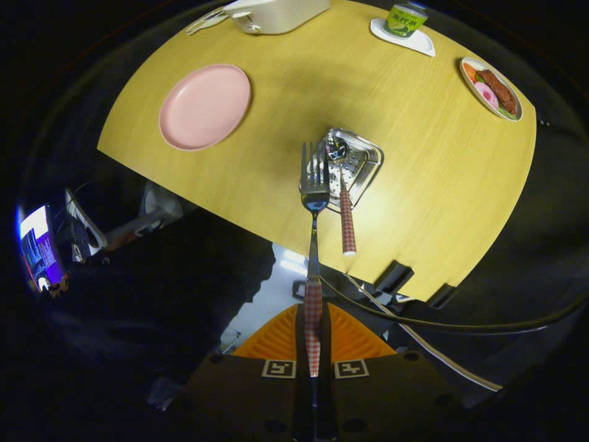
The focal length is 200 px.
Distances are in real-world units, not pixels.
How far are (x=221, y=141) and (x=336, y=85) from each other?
0.223 meters

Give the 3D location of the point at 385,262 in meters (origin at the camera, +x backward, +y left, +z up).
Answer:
(-0.337, -0.167, -0.087)

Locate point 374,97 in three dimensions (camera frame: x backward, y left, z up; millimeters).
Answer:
(-243, -119, 229)

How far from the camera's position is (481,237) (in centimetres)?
28.1

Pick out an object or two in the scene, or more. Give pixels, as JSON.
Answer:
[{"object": "spoon", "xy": [345, 209]}, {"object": "white appliance", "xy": [275, 13]}, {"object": "fork", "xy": [315, 184]}, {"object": "metal cutlery holder", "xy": [369, 161]}, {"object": "screen", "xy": [40, 245]}, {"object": "green can", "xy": [404, 19]}]

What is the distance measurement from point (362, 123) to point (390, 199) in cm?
14.8

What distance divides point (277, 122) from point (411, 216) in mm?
285

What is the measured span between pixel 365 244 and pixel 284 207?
0.155 metres

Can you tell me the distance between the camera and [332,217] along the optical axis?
32.5 cm

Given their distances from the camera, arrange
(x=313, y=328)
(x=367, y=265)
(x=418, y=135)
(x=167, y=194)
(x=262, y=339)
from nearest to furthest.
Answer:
(x=262, y=339) → (x=313, y=328) → (x=418, y=135) → (x=367, y=265) → (x=167, y=194)

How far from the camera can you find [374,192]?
0.298 metres

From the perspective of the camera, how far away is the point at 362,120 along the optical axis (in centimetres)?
26.2

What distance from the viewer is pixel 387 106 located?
0.244 meters

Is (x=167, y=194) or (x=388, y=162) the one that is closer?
(x=388, y=162)

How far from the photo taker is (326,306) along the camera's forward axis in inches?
5.13

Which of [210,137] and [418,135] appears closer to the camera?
[418,135]

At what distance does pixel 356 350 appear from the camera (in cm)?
7.4

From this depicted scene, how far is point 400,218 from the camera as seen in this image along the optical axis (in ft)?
0.996
